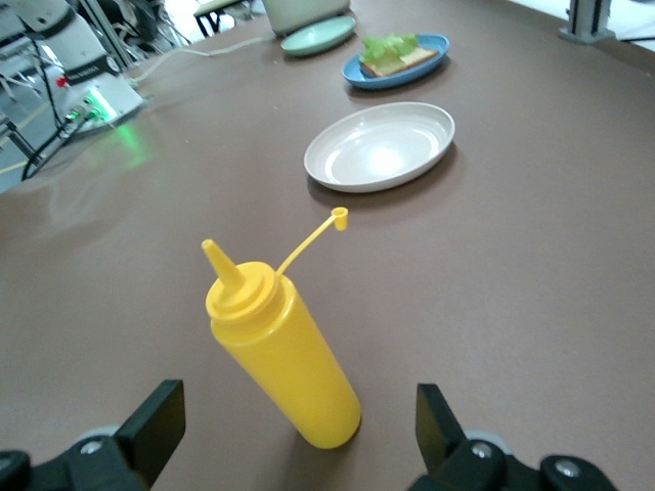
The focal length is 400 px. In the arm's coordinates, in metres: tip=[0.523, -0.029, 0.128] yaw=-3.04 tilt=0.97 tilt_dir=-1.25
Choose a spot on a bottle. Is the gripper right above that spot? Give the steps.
Bottle: at (262, 322)
Going straight down, the gripper lands at: (376, 484)
Error right in the image: about -0.020 m
Error up in the image: about 0.033 m
Image right, in the arm's axes = (cos(yaw), sin(yaw)) = (cos(-3.04), sin(-3.04)) = (-0.995, -0.101)
Image up, in the arm's axes = (-sin(yaw), cos(yaw)) = (0.101, -0.995)
Move = error right * image right + error up * image up = -0.020 * (-0.995, -0.101) + 0.033 * (0.101, -0.995) = (0.023, -0.031) m
Target = tip + move = (0.523, -0.029) + (0.023, -0.031) = (0.546, -0.060) m
Length of the move = sqrt(0.023^2 + (-0.031)^2) = 0.039 m
Lined up (within 0.02 m)? 0.039 >= 0.02, so no
